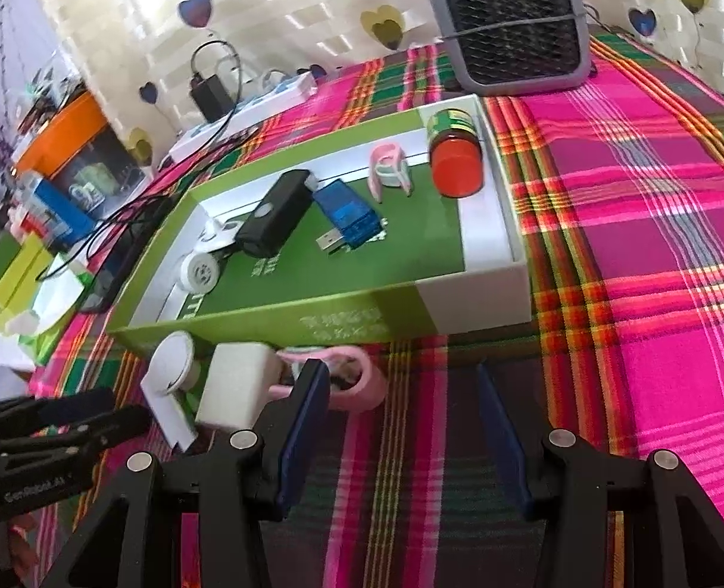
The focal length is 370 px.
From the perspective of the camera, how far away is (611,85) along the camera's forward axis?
21.3 centimetres

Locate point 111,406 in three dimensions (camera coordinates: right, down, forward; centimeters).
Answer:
(-17.6, 7.9, 20.3)

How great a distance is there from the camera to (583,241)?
0.141 metres

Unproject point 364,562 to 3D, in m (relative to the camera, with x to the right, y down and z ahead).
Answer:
(-0.002, 0.092, 0.101)

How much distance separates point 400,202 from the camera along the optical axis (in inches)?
8.13

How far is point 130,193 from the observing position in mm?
556

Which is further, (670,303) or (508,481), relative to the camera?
(670,303)

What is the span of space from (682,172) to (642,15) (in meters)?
0.386

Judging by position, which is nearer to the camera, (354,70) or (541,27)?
(541,27)

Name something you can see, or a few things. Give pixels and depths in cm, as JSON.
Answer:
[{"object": "grey fan heater", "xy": [512, 20], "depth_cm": 19.2}, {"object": "pink clip", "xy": [361, 386], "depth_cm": 12.6}, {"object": "plaid cloth", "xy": [699, 234], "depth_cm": 11.3}]

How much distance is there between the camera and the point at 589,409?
10.2 centimetres

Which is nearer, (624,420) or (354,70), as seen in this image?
(624,420)

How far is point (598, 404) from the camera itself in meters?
0.101

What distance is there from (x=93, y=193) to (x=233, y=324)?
605 millimetres

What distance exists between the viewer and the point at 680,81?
0.611ft

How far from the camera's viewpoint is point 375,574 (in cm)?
9.7

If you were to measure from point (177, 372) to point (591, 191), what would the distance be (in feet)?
0.718

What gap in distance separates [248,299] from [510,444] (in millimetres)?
169
